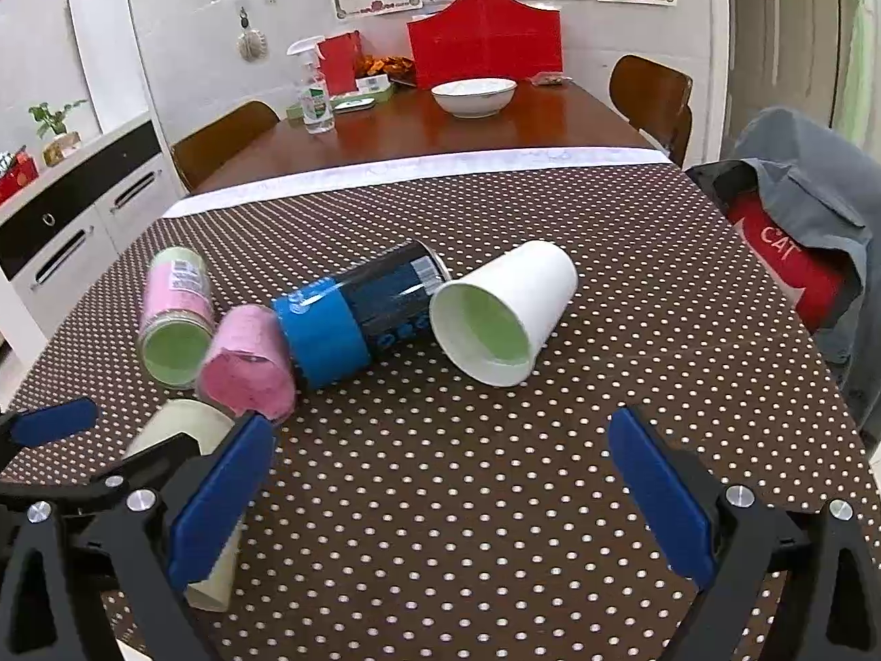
is the white cup at pixel [492, 319] thinner than 40 mm across
Return a boolean. False
What's the camera's distance to the pink cup at pixel [247, 365]? (in mm) 236
How big is the white cup at pixel [492, 319] along its longest side? (in mm) 102
Which lies at a shorter distance from the camera: the white cup at pixel [492, 319] or the white bowl? white cup
